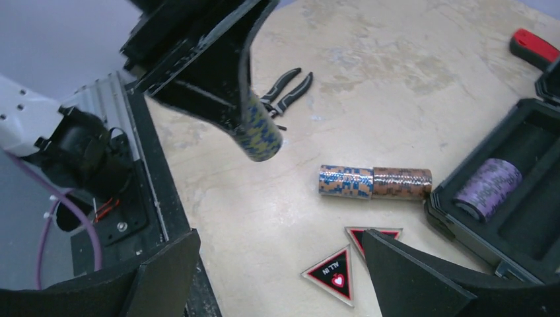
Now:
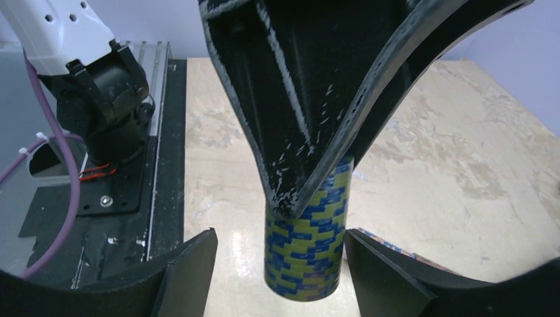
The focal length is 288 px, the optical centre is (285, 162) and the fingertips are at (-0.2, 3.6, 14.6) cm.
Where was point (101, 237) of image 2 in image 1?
[130, 254]
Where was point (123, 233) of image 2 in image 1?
[145, 244]
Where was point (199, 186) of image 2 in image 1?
[188, 185]
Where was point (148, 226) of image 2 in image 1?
[162, 231]
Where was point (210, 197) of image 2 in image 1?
[200, 190]
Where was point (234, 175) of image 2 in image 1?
[213, 163]
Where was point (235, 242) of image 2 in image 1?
[230, 216]
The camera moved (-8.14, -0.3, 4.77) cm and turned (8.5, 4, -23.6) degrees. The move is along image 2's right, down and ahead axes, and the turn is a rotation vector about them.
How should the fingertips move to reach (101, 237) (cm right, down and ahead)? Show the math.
Same point in image 1: (130, 254)
Lens distortion: small
Without the rotation = (130, 254) rotated by (-8.5, -4, 23.6) degrees = (60, 225)
Shift in x = 60 − 101 = -41 px
Pixels from centre = 60 − 285 = -225 px
Depth = (focal length × move right − pixels from centre × move ahead) ÷ shift = (288 × (-8.14) − (-225) × 4.77) ÷ (-41) = (-2344.32 − (-1073.25)) ÷ (-41) = -1271.07 ÷ (-41) = 31.0 cm
Right of the camera ≈ -20.1 cm
Down from the camera ≈ 8.2 cm
From the fingertips = (right, down, depth) − fingertips = (-20.1, 8.2, 31.0) − (-0.2, 3.6, 14.6) = (-19.9, 4.6, 16.4) cm
If I closed now, would that point be between the fingertips? no
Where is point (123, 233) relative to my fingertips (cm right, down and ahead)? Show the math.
Same point in image 1: (145, 244)
Lens distortion: small
Without the rotation = (145, 244) rotated by (-8.5, -4, 23.6) degrees = (81, 222)
Shift in x = 81 − 123 = -42 px
Pixels from centre = 81 − 285 = -204 px
Depth = (focal length × move right − pixels from centre × move ahead) ÷ shift = (288 × (-8.14) − (-204) × 4.77) ÷ (-42) = (-2344.32 − (-973.08)) ÷ (-42) = -1371.24 ÷ (-42) = 32.6 cm
Right of the camera ≈ -18.5 cm
Down from the camera ≈ 8.2 cm
From the fingertips = (right, down, depth) − fingertips = (-18.5, 8.2, 32.6) − (-0.2, 3.6, 14.6) = (-18.3, 4.6, 18.0) cm
If I closed now, would that point be between the fingertips? no
